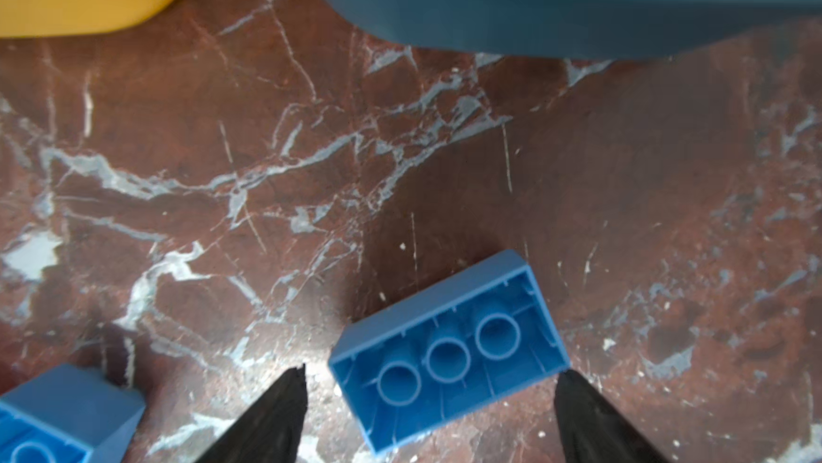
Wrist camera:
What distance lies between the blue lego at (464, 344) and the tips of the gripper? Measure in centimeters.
1.7 cm.

